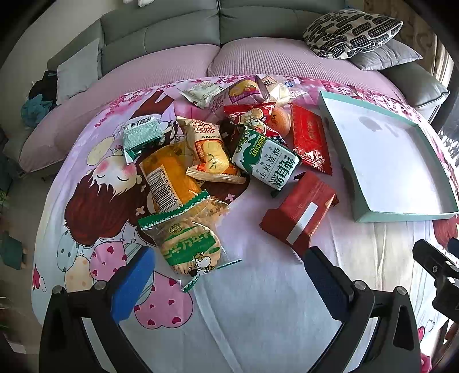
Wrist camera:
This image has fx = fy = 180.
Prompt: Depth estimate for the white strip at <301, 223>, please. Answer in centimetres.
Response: 14.0

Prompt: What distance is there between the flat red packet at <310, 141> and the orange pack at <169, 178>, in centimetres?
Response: 16.5

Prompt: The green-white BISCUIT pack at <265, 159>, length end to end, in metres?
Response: 0.059

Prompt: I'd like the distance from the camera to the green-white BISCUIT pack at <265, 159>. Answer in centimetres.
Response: 16.3

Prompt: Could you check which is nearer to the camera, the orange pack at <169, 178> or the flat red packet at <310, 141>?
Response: orange pack

